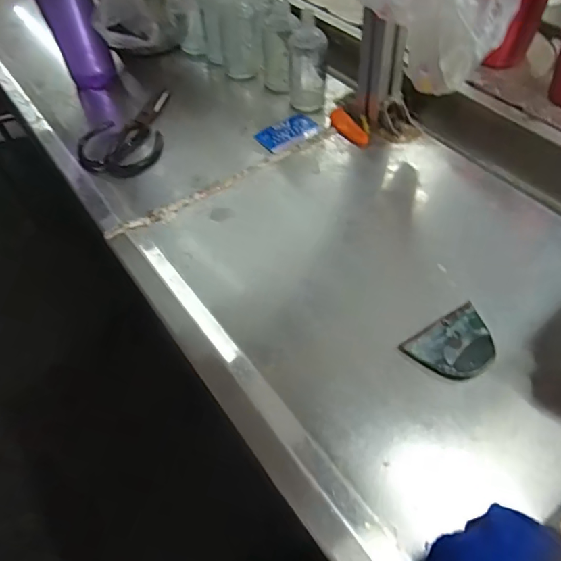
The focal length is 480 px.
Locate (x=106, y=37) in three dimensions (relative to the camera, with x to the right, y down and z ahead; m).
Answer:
(-0.263, -0.367, 0.720)

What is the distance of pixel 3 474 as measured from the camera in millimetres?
960

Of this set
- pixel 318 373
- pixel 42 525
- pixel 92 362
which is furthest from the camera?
pixel 92 362

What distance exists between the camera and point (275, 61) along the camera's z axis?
0.72 meters

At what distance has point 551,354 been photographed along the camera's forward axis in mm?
422

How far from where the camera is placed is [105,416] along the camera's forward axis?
1066mm

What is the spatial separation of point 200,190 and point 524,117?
40.5 cm

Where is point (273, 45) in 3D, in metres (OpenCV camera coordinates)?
(-0.011, -0.348, 0.707)

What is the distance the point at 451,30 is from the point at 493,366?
298mm

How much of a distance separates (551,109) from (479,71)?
114 mm

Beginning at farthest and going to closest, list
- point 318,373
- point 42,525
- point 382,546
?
point 42,525 → point 318,373 → point 382,546

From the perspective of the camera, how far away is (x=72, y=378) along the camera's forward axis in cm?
107.7

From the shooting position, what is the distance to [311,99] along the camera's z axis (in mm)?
700

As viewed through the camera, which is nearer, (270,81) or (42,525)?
(270,81)

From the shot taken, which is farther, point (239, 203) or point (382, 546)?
point (239, 203)

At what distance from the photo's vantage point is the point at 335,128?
25.50 inches

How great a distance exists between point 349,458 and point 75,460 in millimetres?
852

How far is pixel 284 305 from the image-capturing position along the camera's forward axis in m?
0.48

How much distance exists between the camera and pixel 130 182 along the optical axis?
23.96 inches

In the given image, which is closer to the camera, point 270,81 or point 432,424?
point 432,424

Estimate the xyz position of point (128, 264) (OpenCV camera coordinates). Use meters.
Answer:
(-0.163, -0.017, 0.511)

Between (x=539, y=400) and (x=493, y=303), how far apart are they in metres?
0.10

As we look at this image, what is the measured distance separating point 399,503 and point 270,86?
1.990 ft
